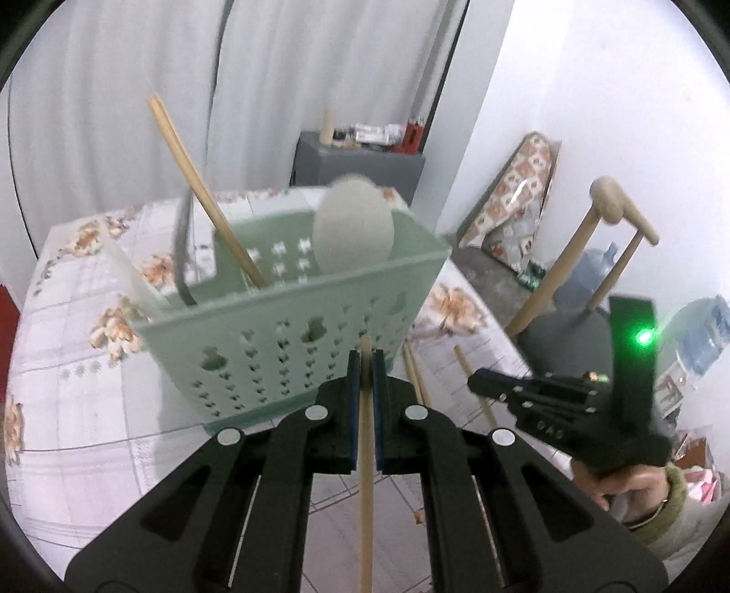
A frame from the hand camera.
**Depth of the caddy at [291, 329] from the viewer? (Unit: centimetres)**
The camera is 13.7 cm from the caddy at [291, 329].

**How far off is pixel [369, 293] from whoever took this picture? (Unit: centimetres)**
15.0 cm, roughly.

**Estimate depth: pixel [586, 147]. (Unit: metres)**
The depth is 1.028 m.

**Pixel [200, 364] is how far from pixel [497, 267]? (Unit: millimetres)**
Best guess: 1490 mm.

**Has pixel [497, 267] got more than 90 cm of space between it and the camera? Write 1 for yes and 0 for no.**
1

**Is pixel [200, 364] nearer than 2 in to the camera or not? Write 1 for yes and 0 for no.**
0

